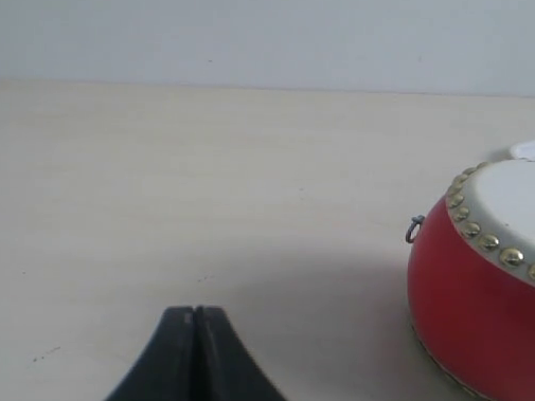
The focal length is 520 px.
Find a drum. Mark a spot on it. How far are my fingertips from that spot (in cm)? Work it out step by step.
Where the fingertips would meet: at (200, 344), depth ≈ 12.0 cm
Drum: at (473, 255), depth ≈ 26.8 cm
Forward = object depth − fingertip depth = 26.8 − 12.0 = 14.8 cm
Right of the fingertips ≈ 14.0 cm
Down from the fingertips ≈ -0.7 cm
Distance = √(forward² + right² + down²) = √(14.8² + 14.0² + (-0.7)²) = 20.4 cm
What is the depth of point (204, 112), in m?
0.609
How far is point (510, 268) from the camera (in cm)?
25.2
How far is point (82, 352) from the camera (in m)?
0.326
